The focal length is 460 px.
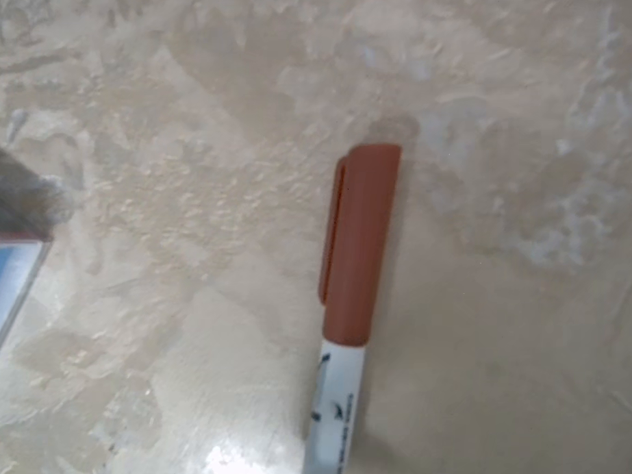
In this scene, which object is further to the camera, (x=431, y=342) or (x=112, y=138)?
(x=112, y=138)

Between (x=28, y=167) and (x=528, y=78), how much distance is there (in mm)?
133

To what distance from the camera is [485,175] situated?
0.342 feet

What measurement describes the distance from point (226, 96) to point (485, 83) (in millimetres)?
63

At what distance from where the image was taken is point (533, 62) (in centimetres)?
10.2

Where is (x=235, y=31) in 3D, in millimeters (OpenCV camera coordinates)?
(-20, -48, 119)

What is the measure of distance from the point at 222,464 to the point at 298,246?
5.7 centimetres

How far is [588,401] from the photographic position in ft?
0.325

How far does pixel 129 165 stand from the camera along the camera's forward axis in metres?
0.126

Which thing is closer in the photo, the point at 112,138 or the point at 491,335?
the point at 491,335

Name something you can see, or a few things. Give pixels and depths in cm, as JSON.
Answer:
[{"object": "tabletop", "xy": [610, 198], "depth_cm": 9.8}, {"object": "brown-capped pen", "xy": [341, 390], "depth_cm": 10.7}]

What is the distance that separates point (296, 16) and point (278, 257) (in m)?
0.055

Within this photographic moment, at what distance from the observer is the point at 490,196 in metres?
0.104

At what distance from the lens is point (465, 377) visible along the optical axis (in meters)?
0.106

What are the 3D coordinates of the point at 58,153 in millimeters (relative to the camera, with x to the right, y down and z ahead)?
(-71, -21, 132)

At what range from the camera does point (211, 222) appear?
0.396 ft

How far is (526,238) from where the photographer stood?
0.102m
